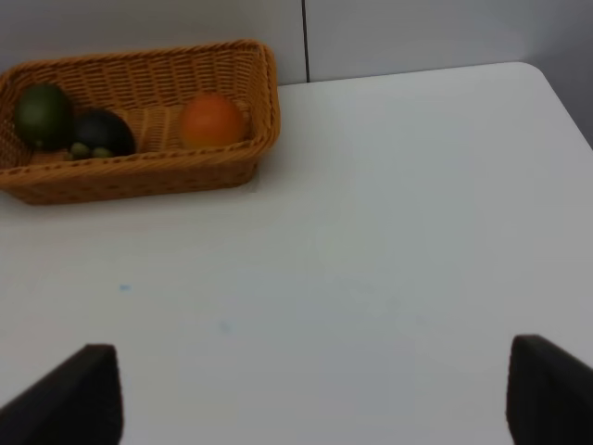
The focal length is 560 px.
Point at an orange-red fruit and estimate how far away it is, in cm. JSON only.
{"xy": [213, 122], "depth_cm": 54.1}
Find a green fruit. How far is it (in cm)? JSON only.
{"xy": [44, 111], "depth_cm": 56.5}
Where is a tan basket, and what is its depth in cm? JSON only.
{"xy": [145, 85], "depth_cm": 62.9}
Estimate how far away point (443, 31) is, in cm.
64.0
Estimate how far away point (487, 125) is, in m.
0.596
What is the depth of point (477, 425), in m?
0.373
